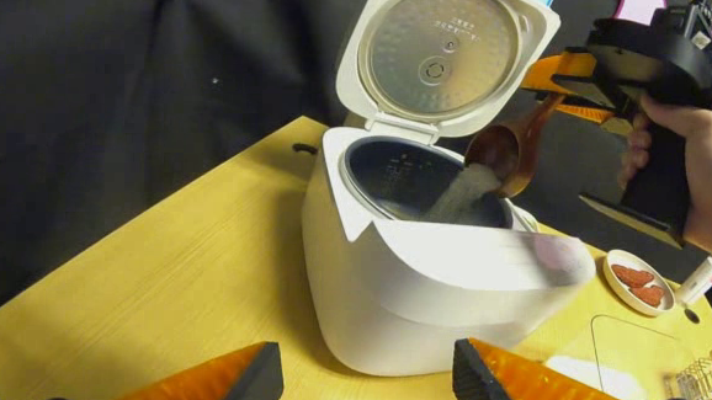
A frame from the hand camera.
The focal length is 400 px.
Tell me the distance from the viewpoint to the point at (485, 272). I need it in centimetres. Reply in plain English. The distance from the camera to the point at (485, 272) is 25.8 centimetres.
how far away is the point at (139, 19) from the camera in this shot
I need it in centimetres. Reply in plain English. The range from the camera to the point at (139, 19) is 67.5 centimetres.
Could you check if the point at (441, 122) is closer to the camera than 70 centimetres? Yes
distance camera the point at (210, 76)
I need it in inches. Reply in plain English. The estimated depth of the point at (210, 76) from the camera is 33.2 inches.
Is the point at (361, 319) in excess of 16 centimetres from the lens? Yes
